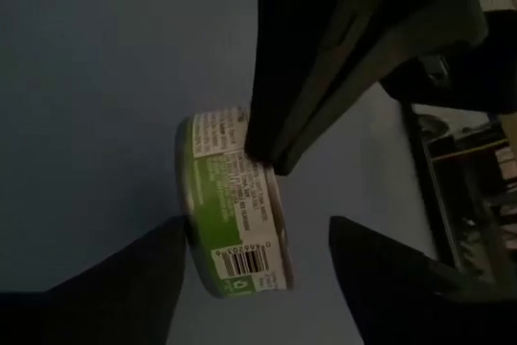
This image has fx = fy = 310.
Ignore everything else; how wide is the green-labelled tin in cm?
3.1 centimetres.
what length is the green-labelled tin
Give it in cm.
6.6 centimetres.
